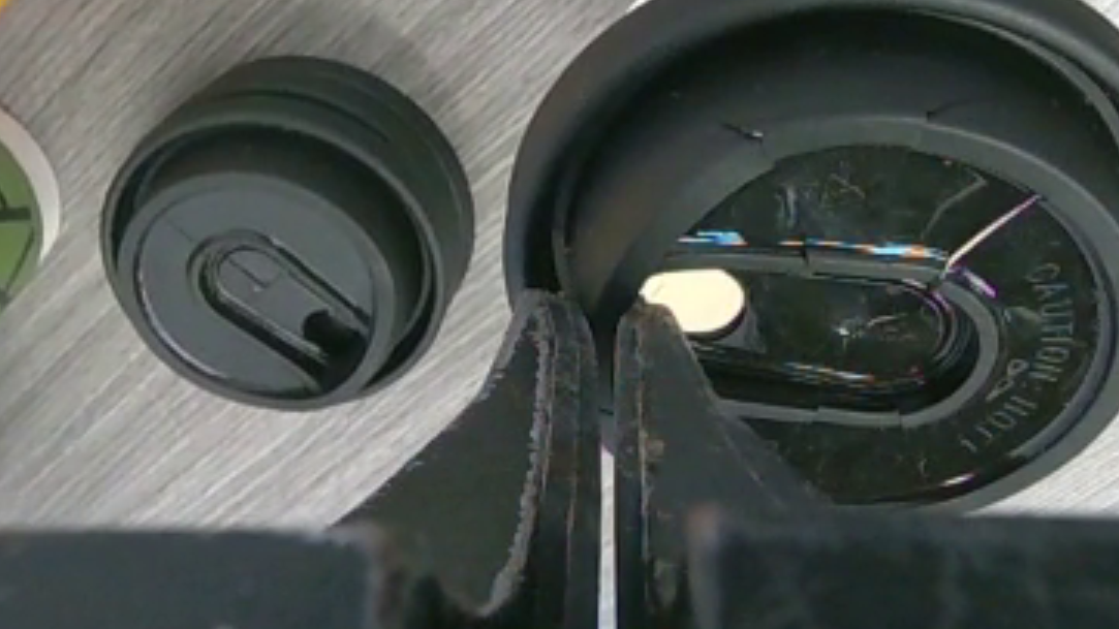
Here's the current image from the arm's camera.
estimated width of the black lid near (292, 218) (cm): 9.0
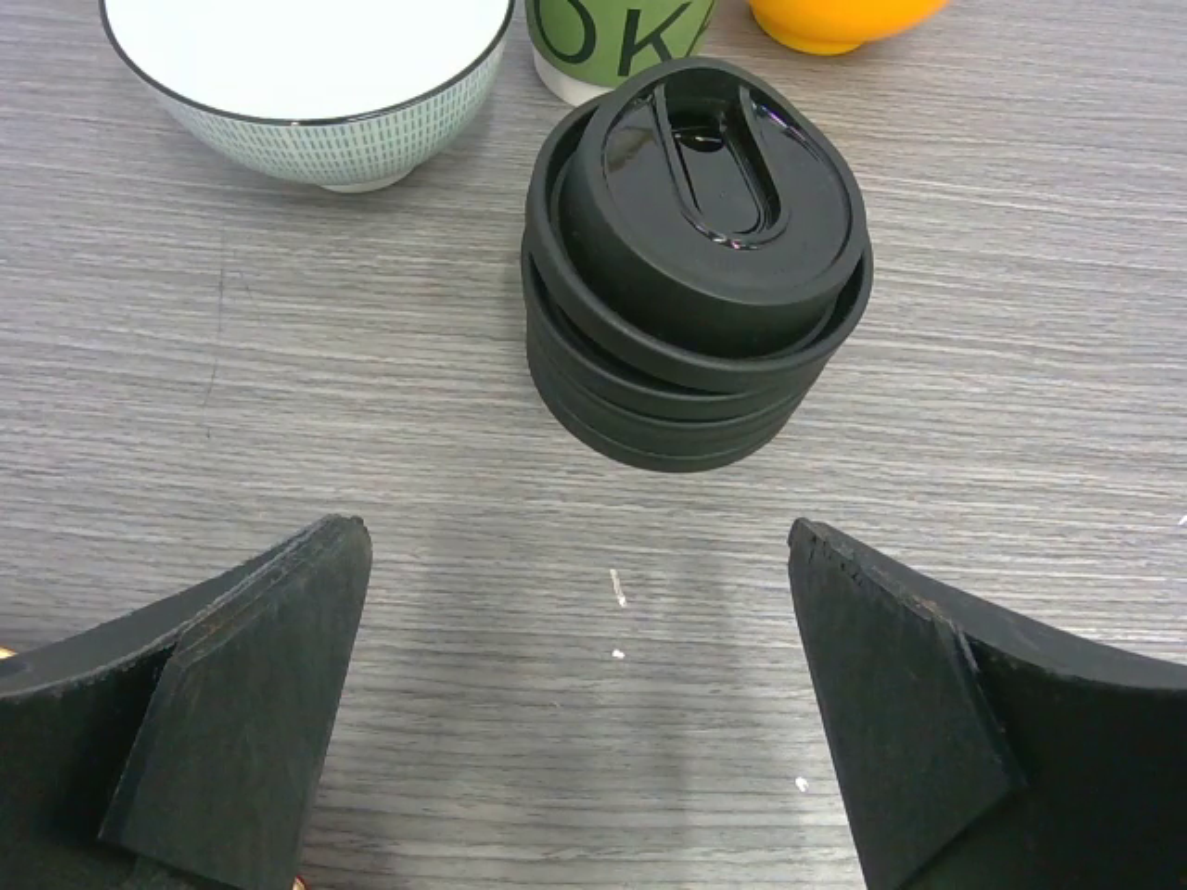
estimated width of the black plastic lid near (711, 212) (cm): 6.9
